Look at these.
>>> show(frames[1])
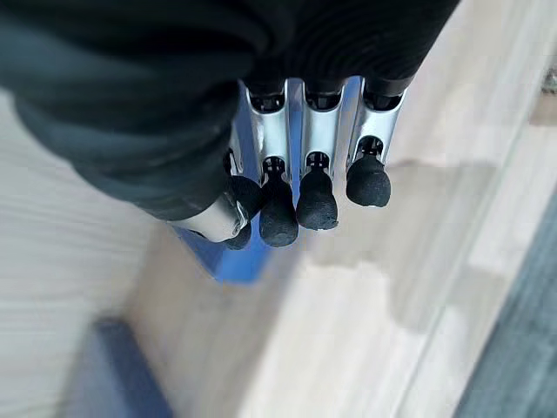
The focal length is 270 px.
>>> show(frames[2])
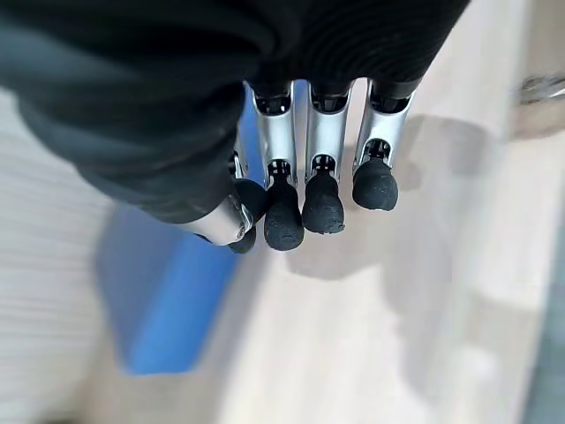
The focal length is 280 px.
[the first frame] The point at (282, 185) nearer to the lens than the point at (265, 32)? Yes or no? No
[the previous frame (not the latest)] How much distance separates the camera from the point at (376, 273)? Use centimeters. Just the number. 20.8
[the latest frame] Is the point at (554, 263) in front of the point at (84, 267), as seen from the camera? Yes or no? Yes
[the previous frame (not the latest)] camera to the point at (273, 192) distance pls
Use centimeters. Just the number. 12.3
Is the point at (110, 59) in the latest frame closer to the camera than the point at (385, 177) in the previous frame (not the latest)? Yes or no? Yes
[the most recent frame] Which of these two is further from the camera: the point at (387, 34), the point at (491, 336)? point at (491, 336)
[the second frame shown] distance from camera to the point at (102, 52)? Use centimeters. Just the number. 3.6
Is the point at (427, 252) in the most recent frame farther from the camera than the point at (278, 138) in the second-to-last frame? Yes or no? Yes
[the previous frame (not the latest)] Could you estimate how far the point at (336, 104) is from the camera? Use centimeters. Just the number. 11.6
